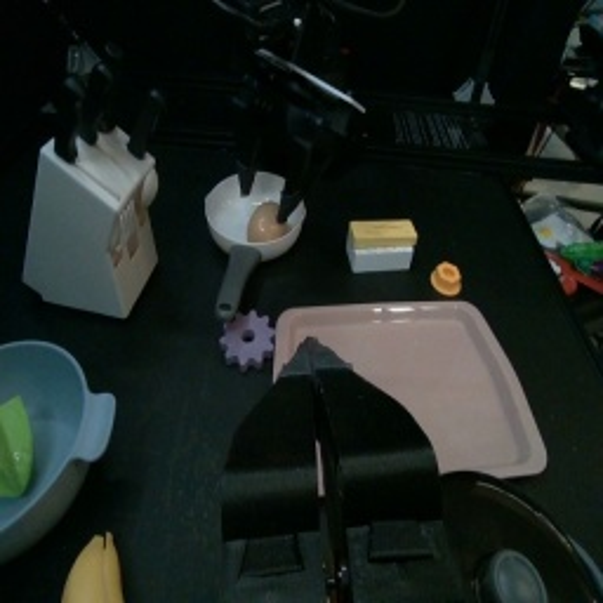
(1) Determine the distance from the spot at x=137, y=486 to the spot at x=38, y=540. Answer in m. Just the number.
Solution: 0.061
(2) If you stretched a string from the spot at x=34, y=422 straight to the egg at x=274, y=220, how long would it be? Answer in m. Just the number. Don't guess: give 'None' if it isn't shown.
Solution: 0.253
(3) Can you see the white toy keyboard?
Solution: No
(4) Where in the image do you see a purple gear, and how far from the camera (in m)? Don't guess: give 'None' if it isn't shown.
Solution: x=248, y=345, 0.340 metres
